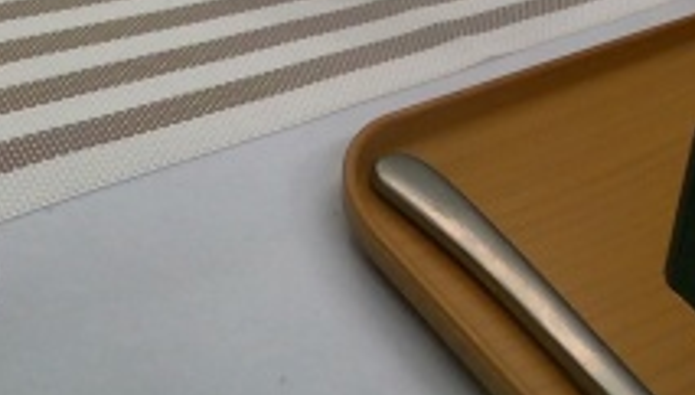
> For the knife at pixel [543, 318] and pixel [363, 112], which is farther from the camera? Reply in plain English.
That's pixel [363, 112].
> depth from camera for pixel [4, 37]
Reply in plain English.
Its depth is about 20.9 cm.
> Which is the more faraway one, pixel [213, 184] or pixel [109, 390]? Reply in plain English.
Pixel [213, 184], by depth.
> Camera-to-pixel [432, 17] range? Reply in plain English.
Approximately 28.0 cm.
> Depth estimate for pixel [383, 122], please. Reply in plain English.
Somewhere near 19.9 cm.
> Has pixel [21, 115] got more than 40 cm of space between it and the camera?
no
